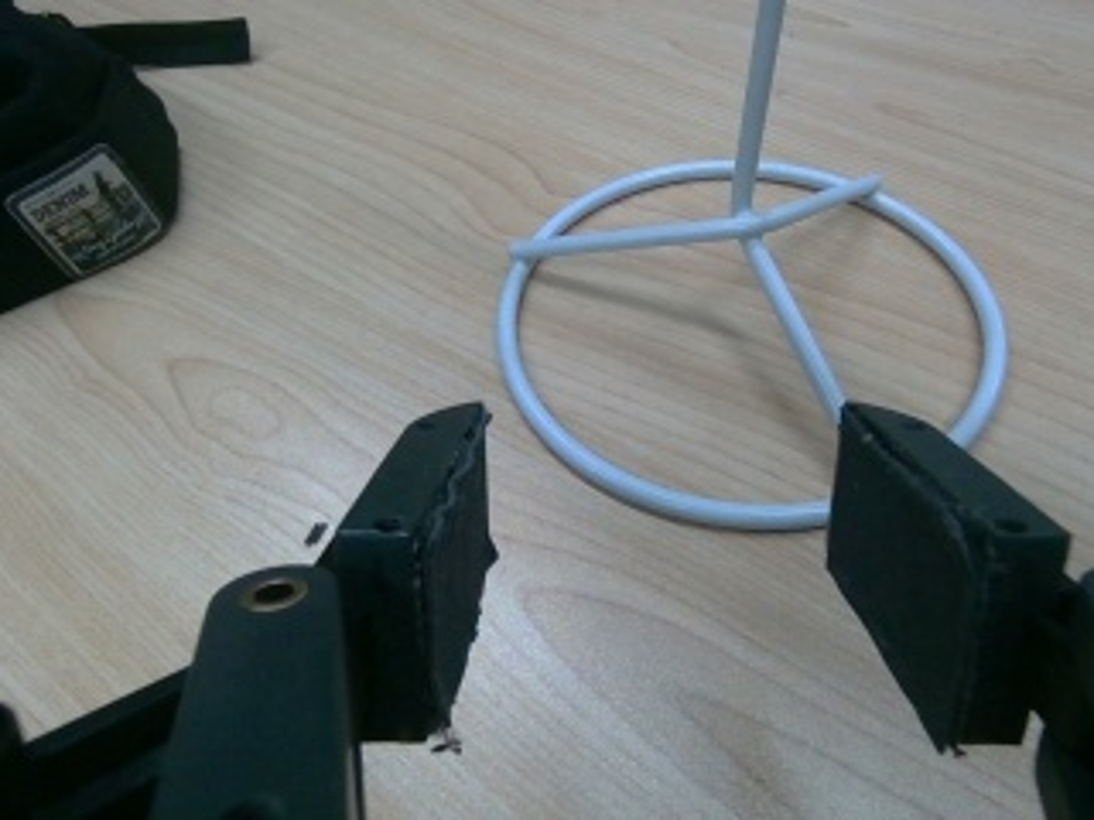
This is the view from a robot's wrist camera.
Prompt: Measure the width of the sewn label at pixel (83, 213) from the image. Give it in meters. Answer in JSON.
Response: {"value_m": 0.031}

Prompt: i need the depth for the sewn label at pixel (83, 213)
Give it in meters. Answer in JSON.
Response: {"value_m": 0.219}

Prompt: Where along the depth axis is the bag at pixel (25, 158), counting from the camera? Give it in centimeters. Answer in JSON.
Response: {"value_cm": 20.8}

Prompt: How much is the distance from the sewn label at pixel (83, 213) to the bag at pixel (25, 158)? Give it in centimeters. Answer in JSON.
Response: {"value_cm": 1.9}

